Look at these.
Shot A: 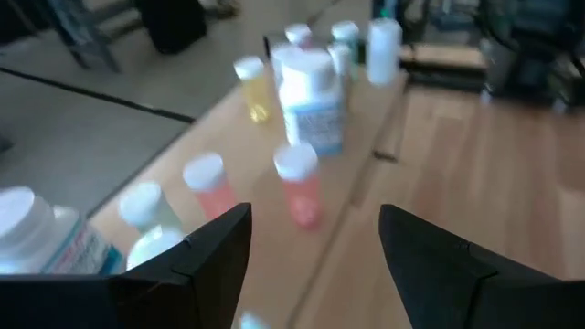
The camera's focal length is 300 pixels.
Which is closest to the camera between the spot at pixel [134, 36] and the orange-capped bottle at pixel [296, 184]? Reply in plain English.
The orange-capped bottle at pixel [296, 184], by the look of it.
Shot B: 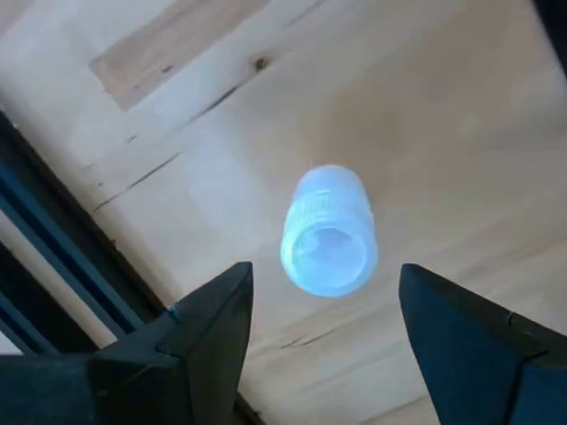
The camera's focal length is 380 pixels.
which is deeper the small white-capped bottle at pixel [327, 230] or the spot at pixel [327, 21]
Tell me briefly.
That would be the spot at pixel [327, 21].
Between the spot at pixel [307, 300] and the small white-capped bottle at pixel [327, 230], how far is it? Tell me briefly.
Looks like 0.3 feet.
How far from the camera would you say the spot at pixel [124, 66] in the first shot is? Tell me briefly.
9.6 feet from the camera.
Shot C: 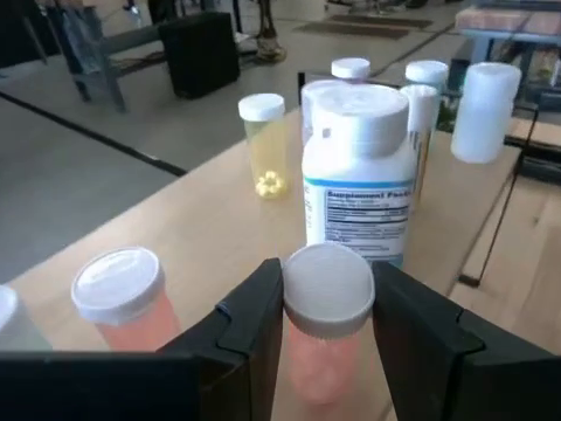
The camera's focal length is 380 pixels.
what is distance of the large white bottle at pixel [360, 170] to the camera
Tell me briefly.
It's about 0.5 feet away.
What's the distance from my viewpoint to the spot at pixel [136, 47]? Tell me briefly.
Roughly 9.9 feet from the viewpoint.
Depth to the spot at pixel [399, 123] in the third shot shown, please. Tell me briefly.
Roughly 0.5 feet.
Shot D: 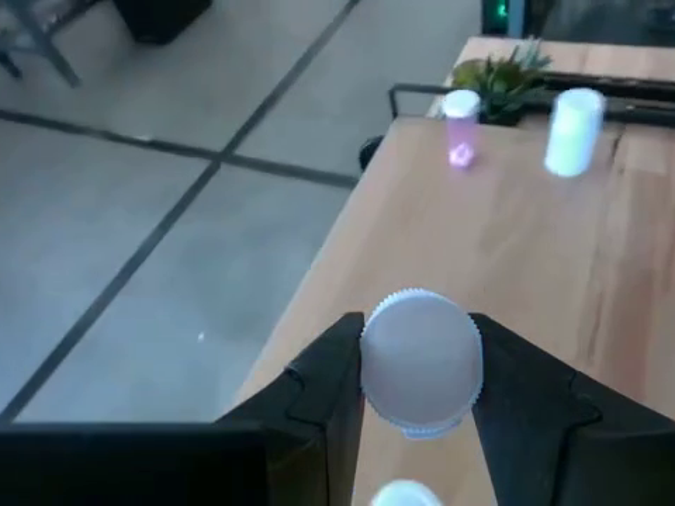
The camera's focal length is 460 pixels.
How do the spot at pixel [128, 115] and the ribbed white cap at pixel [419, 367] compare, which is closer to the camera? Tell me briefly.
The ribbed white cap at pixel [419, 367].
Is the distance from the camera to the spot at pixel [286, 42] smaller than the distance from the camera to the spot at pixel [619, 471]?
No
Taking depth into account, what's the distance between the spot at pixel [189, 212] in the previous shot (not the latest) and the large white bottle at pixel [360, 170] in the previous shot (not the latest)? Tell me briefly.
0.4 feet or so.
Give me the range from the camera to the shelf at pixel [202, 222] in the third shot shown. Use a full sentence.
The camera is 0.8 feet from the shelf at pixel [202, 222] in the third shot shown.
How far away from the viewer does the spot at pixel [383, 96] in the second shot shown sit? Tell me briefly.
0.5 feet from the camera.
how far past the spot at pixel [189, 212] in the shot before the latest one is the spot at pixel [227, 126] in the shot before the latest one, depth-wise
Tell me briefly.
Depth difference is 8.0 feet.
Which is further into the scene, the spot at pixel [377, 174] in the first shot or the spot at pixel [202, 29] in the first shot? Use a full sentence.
The spot at pixel [202, 29] in the first shot is farther.
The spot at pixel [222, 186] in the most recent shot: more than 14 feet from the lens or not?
No
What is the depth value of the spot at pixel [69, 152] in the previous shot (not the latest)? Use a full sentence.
The spot at pixel [69, 152] in the previous shot (not the latest) sits about 8.5 feet away.
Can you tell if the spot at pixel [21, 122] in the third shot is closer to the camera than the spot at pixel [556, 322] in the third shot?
No
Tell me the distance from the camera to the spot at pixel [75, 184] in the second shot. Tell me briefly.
Roughly 0.6 feet from the viewpoint.
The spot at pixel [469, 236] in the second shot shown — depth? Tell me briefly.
0.6 feet, roughly.
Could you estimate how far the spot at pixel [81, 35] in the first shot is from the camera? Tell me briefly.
9.0 feet.
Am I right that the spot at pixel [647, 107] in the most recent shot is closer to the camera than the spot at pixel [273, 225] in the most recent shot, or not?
Yes
